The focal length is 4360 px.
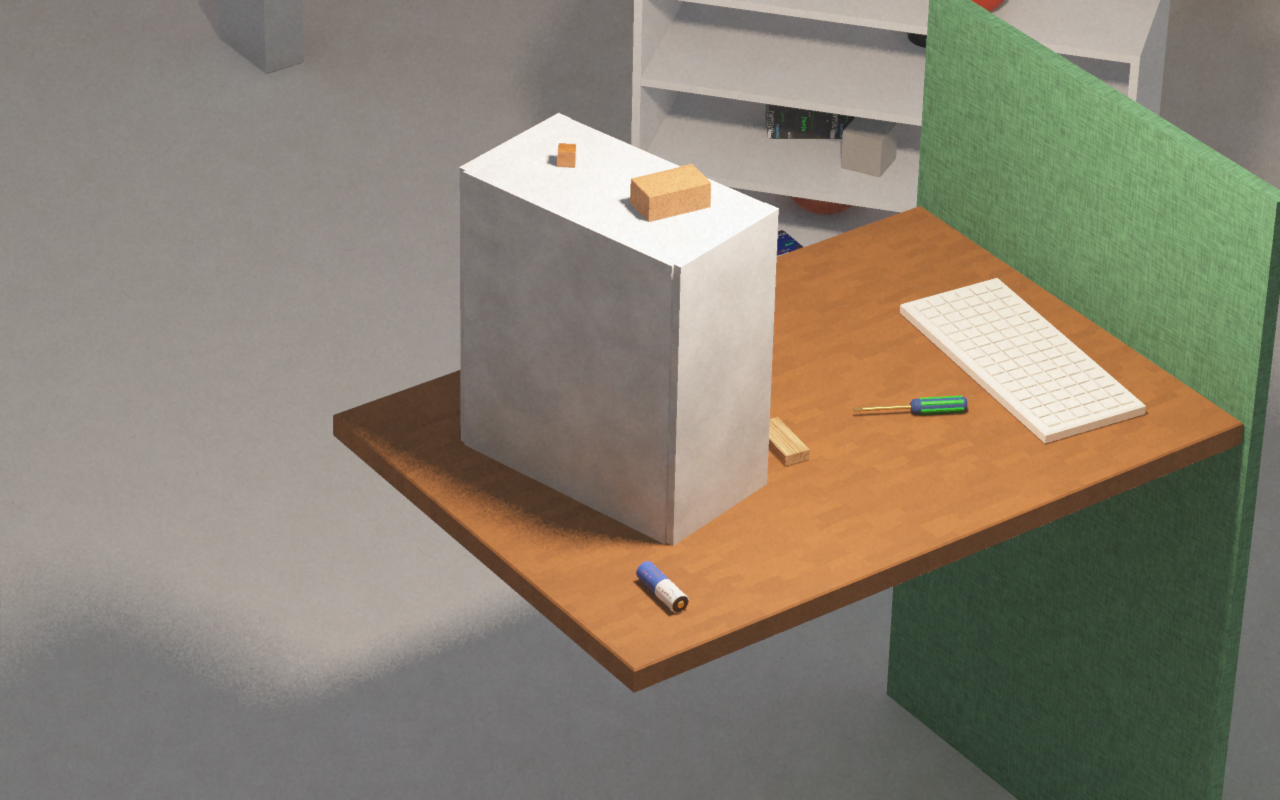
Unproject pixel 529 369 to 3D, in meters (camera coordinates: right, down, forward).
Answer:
(-0.116, -0.032, 4.562)

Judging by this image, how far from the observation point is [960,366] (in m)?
4.831

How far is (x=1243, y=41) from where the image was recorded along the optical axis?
7.037m

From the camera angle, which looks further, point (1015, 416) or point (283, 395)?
point (283, 395)

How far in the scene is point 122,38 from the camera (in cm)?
697.4

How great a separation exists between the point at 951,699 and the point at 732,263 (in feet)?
3.786

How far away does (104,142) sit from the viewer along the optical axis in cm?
669.0

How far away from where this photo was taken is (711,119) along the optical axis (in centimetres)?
593.9

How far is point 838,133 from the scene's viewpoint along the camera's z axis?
5.895 m

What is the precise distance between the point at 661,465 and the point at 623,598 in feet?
0.476

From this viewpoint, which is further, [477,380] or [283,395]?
[283,395]

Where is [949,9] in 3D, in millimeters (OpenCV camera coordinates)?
(353, -445, 4972)

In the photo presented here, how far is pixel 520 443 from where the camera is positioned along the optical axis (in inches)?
181.96

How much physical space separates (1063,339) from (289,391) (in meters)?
1.579

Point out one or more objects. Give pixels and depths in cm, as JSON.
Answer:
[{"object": "block", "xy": [786, 444], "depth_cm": 467.0}, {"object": "box", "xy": [670, 192], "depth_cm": 441.5}]

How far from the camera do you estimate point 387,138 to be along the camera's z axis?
6.717m

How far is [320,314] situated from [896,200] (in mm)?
962

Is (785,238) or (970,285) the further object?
(785,238)
